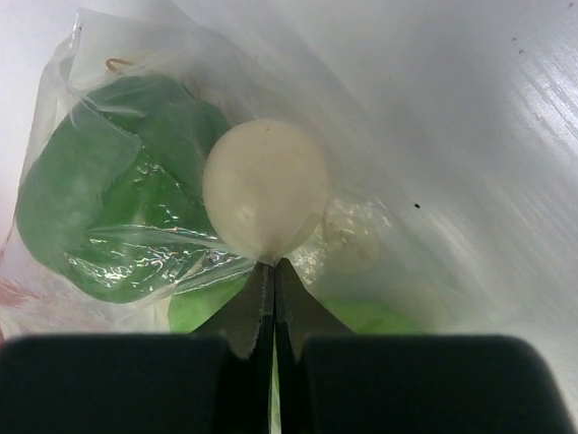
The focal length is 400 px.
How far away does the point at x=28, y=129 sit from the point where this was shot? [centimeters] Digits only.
23.5
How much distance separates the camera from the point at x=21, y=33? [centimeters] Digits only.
20.4
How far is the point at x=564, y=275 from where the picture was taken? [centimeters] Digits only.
14.5
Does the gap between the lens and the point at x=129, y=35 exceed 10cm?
Yep
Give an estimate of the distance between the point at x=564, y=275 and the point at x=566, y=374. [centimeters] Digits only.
4.6
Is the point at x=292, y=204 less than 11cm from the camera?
Nope
